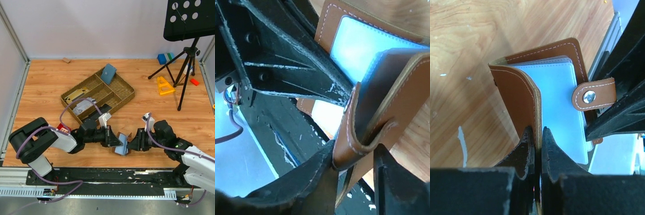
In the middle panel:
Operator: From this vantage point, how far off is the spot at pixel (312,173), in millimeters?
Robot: The spot at pixel (312,173) lies at roughly 94 millimeters from the camera.
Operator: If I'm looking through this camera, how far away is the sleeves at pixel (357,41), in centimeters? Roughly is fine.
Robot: The distance from the camera to the sleeves at pixel (357,41) is 14 centimeters.
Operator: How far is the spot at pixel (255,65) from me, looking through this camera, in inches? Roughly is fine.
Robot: Seen from the camera, the spot at pixel (255,65) lies at a depth of 7 inches.
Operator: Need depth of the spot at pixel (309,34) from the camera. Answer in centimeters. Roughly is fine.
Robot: In camera coordinates, the spot at pixel (309,34) has a depth of 16 centimeters.
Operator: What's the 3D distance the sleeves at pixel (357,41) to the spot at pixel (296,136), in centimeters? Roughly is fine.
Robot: The Euclidean distance from the sleeves at pixel (357,41) to the spot at pixel (296,136) measures 22 centimeters.
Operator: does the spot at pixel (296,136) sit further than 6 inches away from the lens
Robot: Yes
